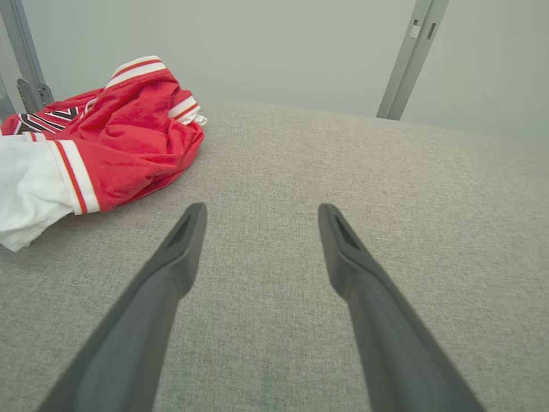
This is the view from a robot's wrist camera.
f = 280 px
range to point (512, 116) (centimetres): 81.0
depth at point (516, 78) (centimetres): 73.6
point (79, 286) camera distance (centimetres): 16.9
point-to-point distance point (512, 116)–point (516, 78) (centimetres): 11.7
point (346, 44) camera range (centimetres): 66.4
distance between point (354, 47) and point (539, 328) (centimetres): 66.2
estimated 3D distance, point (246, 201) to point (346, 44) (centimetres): 60.2
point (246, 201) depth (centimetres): 24.3
